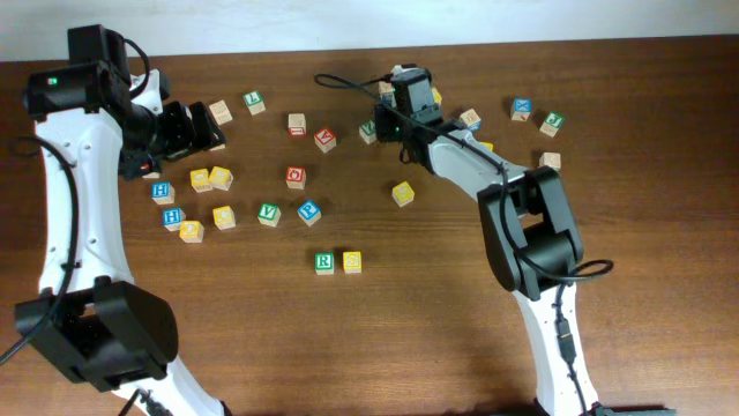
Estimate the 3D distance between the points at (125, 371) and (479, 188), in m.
0.435
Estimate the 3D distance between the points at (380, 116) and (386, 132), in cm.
3.2
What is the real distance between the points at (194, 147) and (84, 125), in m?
0.195
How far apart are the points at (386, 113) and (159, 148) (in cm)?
39.9
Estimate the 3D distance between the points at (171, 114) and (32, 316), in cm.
33.5
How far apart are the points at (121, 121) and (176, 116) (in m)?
0.141
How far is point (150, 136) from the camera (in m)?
0.649
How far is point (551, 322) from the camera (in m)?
0.623
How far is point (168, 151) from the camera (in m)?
0.687
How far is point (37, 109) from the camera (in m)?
0.505
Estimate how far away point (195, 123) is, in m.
0.707
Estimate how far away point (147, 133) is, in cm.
64.0
